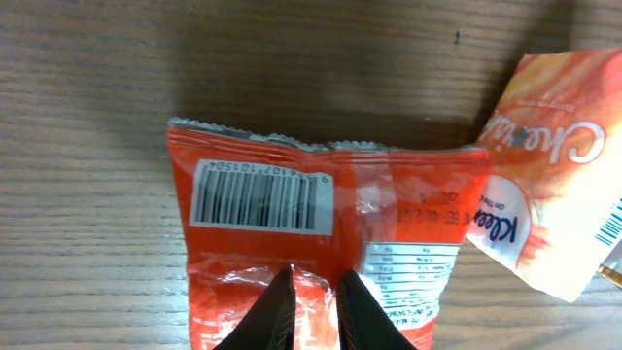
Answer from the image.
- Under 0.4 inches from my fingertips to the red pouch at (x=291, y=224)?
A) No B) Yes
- A
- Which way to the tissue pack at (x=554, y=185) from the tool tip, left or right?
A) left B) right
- B
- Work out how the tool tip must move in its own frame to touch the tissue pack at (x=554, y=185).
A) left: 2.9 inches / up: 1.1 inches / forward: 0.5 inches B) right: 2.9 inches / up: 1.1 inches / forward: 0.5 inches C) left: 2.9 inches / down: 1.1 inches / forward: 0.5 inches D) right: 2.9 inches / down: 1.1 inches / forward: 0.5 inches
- B
